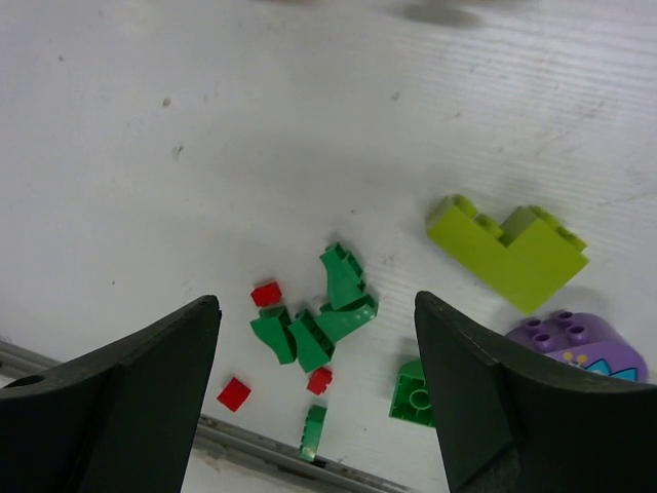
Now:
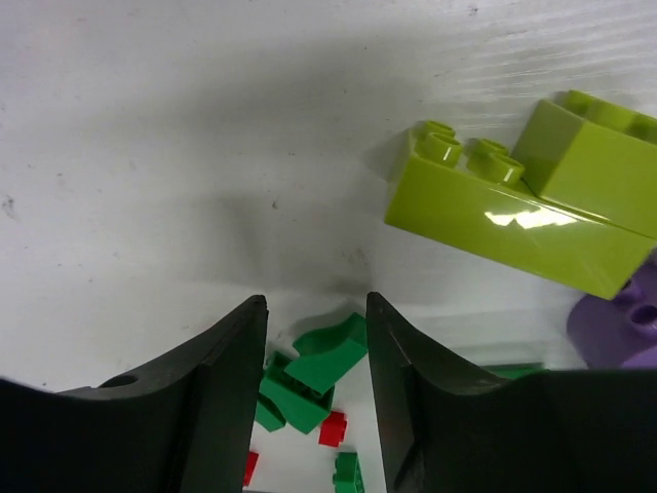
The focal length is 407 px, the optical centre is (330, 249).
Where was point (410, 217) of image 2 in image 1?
[441, 237]
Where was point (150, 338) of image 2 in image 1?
[219, 273]
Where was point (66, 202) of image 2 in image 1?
[217, 163]
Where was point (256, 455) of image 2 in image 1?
[249, 391]
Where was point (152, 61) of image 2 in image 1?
[321, 107]
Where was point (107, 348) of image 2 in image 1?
[181, 271]
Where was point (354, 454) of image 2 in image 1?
[324, 409]
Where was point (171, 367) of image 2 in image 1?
on the gripper
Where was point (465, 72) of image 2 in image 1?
[487, 177]
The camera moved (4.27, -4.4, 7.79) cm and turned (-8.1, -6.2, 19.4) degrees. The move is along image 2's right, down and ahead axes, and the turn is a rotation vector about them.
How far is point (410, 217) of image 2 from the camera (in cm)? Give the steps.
Same point in image 1: (441, 237)
Lens distortion: small
Corrected for the turn = (441, 237) rotated by (8.1, 6.2, -19.4) degrees = (471, 132)
Disparity in y = 132 - 217 = -85 px
Pixels from centre = 132 - 249 = -117 px
Depth = (focal length × move down - pixels from centre × move ahead) / disparity = (407 × (-4.4) - (-117) × 7.79) / (-85) = (-1790.8 - (-911.43)) / (-85) = -879.37 / (-85) = 10.3 cm
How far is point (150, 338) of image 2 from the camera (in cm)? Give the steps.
Same point in image 1: (219, 273)
Lens distortion: small
Corrected for the turn = (219, 273) rotated by (8.1, 6.2, -19.4) degrees = (269, 244)
Disparity in x = 269 - 150 = 119 px
Pixels from centre = 269 - 330 = -61 px
Depth = (focal length × move right - pixels from centre × move ahead) / disparity = (407 × 4.27 - (-61) × 7.79) / 119 = (1737.89 - (-475.19)) / 119 = 2213.08 / 119 = 18.6 cm
